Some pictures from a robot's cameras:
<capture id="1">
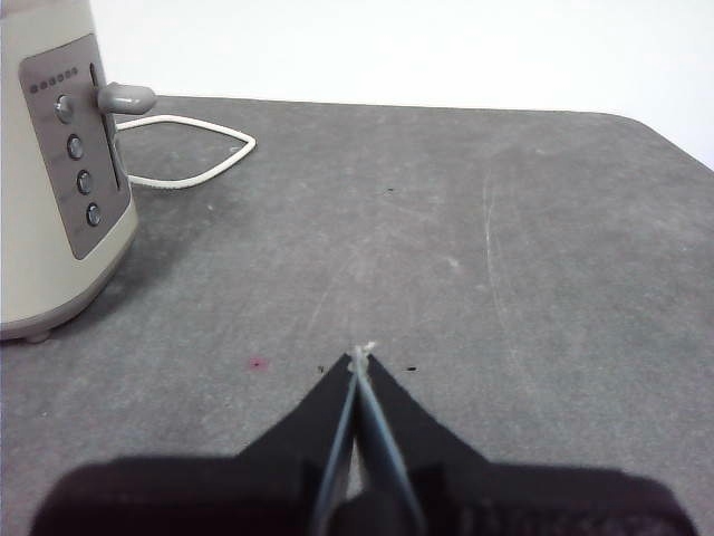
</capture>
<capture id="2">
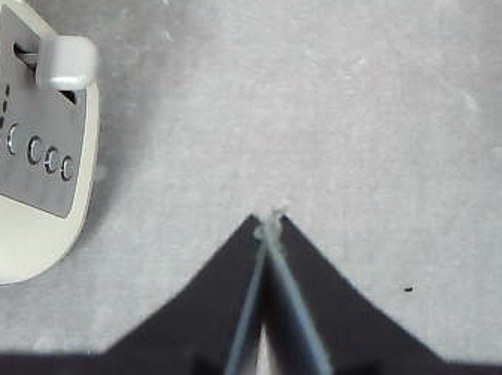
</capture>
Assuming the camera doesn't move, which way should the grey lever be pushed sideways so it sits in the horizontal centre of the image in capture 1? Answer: right
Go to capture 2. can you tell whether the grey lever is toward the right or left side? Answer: left
